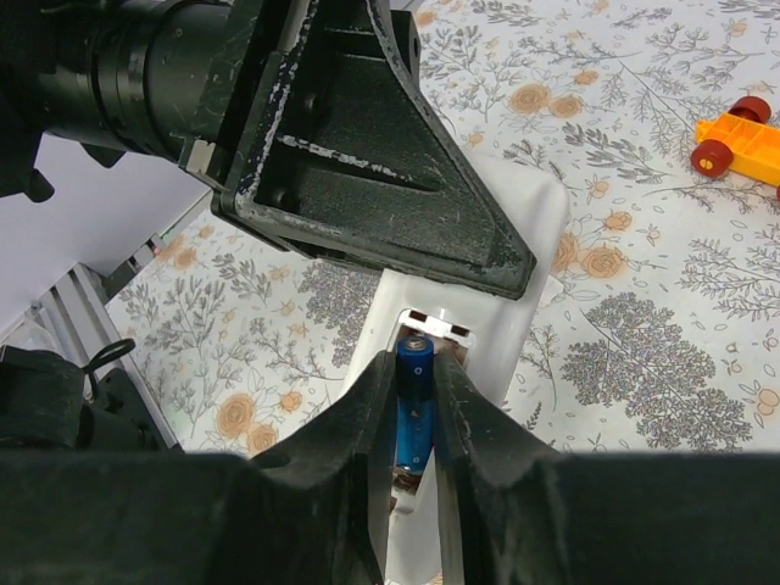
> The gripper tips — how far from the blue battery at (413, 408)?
approximately 1.3 centimetres
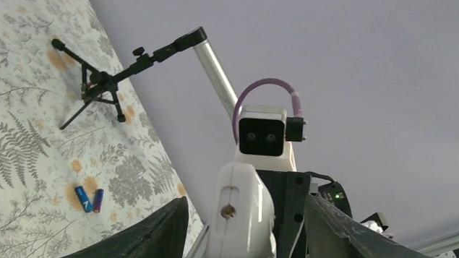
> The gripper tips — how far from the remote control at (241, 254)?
approximately 4.1 centimetres
